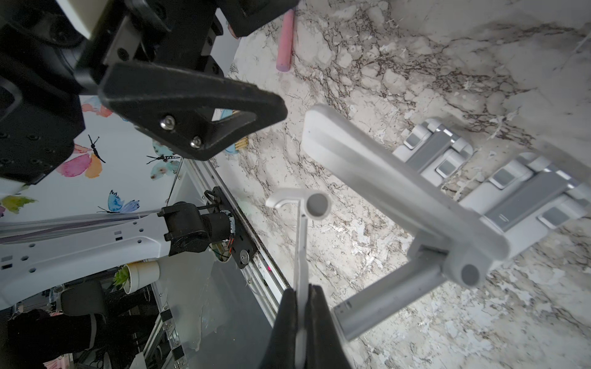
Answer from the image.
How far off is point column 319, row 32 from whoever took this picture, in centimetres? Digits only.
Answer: 36.4
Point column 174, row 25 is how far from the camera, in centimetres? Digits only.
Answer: 11.0
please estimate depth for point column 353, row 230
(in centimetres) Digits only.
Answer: 32.4
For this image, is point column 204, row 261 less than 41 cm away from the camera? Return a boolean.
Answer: false
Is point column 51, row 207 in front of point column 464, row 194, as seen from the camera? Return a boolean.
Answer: false
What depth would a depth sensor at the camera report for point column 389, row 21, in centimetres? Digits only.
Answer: 29.5
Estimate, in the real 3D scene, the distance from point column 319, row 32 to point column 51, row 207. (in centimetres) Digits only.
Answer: 73.3
